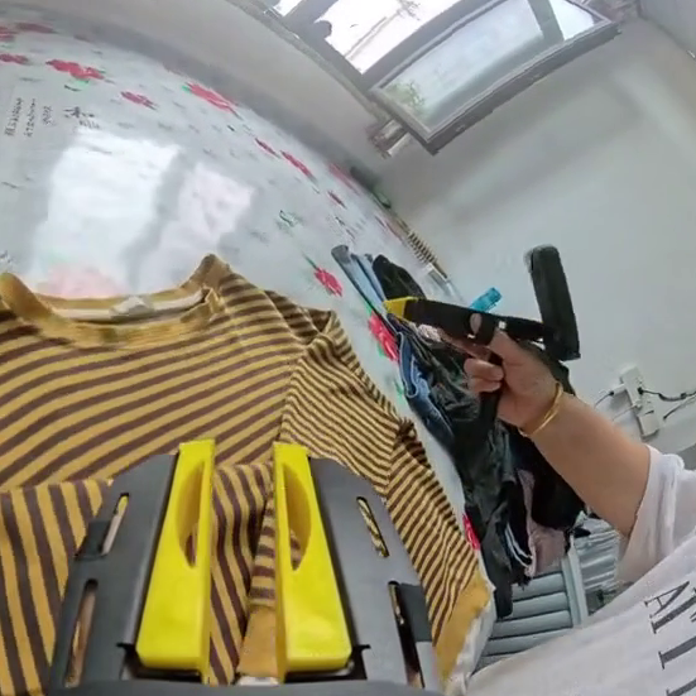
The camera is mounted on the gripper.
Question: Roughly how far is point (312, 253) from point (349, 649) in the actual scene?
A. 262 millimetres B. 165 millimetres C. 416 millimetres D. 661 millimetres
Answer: D.

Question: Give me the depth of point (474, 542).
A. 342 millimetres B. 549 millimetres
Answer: B.

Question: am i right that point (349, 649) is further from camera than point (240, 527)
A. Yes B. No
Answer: B.

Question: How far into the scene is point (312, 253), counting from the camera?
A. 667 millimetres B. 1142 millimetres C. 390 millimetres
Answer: A.

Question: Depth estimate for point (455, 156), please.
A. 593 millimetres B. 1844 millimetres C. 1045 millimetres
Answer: B.

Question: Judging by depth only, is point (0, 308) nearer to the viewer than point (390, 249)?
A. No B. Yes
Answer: B.

